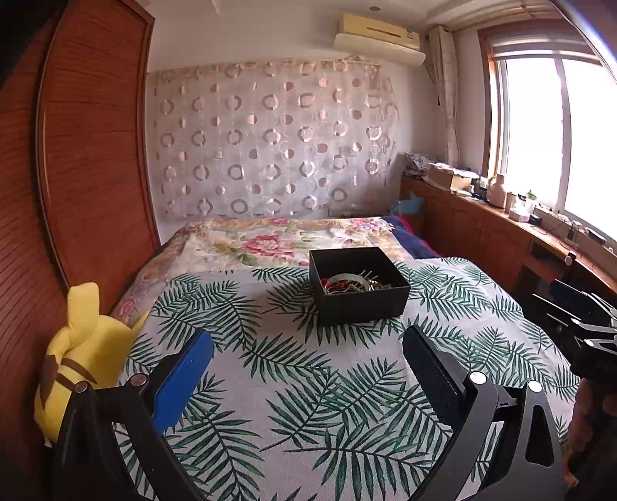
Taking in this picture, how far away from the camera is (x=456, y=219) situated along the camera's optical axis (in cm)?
148.3

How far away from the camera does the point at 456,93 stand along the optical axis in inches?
56.84

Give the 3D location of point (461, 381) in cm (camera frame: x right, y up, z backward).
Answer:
(5.4, -4.2, -6.3)

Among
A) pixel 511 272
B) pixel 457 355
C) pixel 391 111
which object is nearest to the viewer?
pixel 457 355

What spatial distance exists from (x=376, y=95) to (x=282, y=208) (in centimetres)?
142.5

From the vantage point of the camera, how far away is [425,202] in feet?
6.003

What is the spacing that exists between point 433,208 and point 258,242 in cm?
143.1

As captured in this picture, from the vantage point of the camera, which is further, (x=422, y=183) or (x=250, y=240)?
(x=422, y=183)

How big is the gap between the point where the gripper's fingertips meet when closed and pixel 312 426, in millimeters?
142

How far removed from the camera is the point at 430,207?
5.814 ft

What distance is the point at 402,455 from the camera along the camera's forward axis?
0.156 metres

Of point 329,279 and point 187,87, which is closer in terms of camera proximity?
point 329,279

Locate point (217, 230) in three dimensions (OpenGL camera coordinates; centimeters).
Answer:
(-53.1, 18.9, -131.4)

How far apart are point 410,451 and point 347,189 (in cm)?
217.8

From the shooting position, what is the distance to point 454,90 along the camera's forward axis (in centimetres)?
142.9

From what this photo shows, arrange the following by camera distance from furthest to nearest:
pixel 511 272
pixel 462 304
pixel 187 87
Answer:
pixel 187 87 → pixel 511 272 → pixel 462 304

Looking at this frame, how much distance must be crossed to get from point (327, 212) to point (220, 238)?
1.240 meters

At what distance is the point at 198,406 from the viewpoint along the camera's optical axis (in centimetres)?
20.1

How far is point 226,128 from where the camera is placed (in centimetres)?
172.3

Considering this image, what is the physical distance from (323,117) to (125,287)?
6.378 feet

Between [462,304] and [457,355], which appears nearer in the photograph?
[457,355]

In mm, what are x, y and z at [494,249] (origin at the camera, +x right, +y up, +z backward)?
(1162, 80, -1139)

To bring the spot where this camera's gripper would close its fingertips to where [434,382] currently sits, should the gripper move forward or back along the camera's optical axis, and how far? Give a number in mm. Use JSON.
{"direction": "back", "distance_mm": 55}

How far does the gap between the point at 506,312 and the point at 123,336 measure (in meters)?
0.832

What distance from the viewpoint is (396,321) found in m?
0.328

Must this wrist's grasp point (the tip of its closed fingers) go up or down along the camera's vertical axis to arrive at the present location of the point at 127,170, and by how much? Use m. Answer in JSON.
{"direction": "up", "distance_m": 0.472}

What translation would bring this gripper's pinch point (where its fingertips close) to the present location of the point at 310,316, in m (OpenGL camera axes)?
(0.004, -0.045, -0.210)
